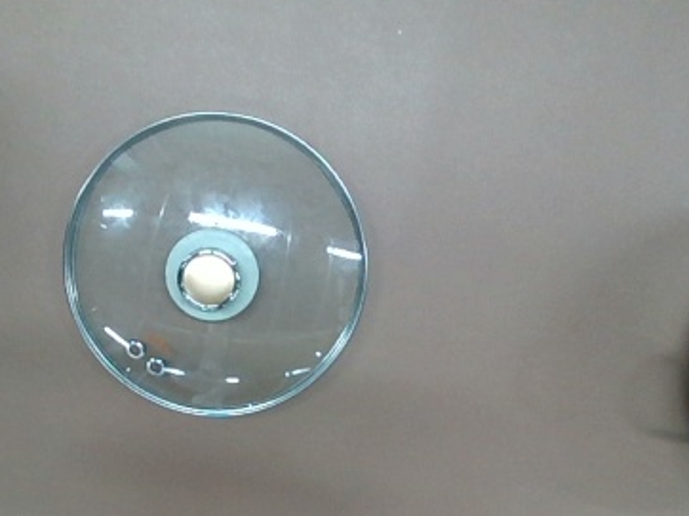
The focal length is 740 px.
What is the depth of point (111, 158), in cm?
56.9
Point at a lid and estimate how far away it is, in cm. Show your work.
Pixel: (217, 254)
Edge pixels: (65, 264), (366, 264)
Span in the image = 366 - 65 = 301 px
Real span ~ 23.9 cm
Depth = focal length * real span / span in the image = 740 * 23.9 / 301 = 58.8 cm
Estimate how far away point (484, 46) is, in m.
0.559
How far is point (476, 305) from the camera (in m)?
0.598
